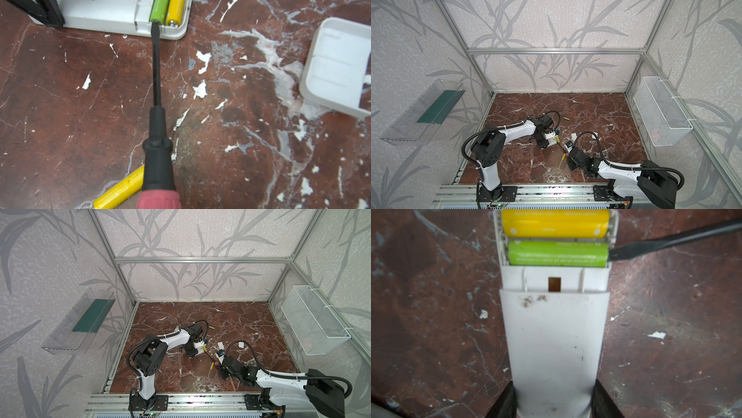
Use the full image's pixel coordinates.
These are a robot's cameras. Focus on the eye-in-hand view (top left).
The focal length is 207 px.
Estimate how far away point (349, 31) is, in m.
0.135
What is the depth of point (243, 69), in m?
0.144
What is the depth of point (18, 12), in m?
0.180
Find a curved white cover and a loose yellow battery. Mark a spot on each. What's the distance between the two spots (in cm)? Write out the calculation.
Curved white cover: pixel (337, 65), depth ~ 13.5 cm
Loose yellow battery: pixel (118, 191), depth ~ 12.1 cm
Offset across the image ~ 15.8 cm
Depth offset = 13.5 - 12.1 = 1.4 cm
Distance = sqrt(offset across the image**2 + depth offset**2) = sqrt(15.8**2 + 1.4**2) = 15.9 cm
